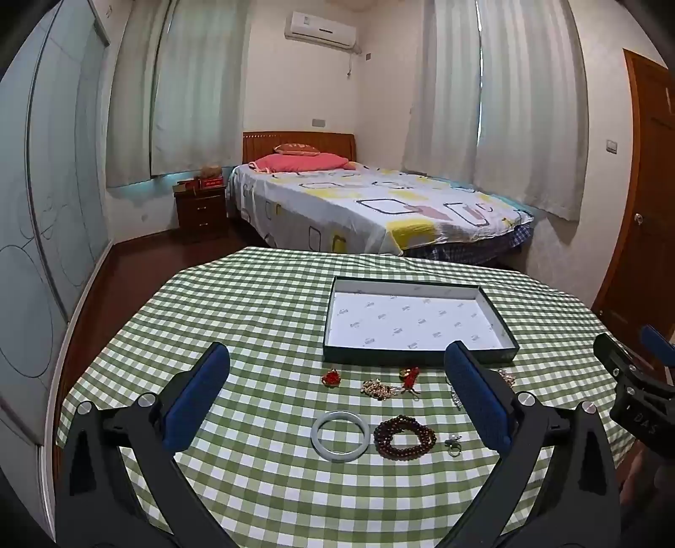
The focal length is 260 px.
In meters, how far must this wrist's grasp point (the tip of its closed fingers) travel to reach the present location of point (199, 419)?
0.078

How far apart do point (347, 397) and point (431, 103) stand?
7.816ft

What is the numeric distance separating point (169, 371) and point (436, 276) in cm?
60.0

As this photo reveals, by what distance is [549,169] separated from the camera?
121.6cm

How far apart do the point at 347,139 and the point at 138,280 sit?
2.682 metres

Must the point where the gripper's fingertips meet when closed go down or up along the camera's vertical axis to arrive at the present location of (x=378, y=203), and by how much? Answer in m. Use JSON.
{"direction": "up", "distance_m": 0.320}

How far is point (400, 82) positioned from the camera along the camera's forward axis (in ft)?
6.931

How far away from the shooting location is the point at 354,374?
1.178 ft

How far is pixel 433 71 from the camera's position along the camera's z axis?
1677 mm

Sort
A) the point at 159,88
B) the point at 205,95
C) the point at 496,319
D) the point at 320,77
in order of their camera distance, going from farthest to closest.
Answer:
the point at 320,77
the point at 205,95
the point at 159,88
the point at 496,319

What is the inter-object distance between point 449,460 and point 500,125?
6.757ft

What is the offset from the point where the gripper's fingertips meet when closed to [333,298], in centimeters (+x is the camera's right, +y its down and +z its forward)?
(-0.8, 1.9, 39.4)

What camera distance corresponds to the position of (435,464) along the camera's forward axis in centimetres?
22.4

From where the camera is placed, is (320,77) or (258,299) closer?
(258,299)

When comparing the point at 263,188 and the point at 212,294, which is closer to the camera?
the point at 212,294

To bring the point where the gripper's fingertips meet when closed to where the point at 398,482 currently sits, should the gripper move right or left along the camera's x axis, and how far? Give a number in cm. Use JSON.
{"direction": "right", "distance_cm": 6.6}

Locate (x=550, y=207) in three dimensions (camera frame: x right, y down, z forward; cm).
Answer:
(146.6, -44.8, 130.5)

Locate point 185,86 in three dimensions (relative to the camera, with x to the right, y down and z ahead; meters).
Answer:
(-1.378, -1.680, 1.587)

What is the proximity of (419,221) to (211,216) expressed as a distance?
186.4 centimetres

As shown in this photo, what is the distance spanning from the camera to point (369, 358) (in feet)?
1.202

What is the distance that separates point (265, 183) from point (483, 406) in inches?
68.58

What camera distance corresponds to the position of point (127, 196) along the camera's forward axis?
1.767 metres

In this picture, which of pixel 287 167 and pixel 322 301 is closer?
pixel 322 301

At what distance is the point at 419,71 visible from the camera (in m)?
1.747

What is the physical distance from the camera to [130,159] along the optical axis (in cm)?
158.7

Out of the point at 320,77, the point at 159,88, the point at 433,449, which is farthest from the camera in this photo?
the point at 320,77

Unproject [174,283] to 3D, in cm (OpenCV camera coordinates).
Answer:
(-39.9, 2.8, 54.6)
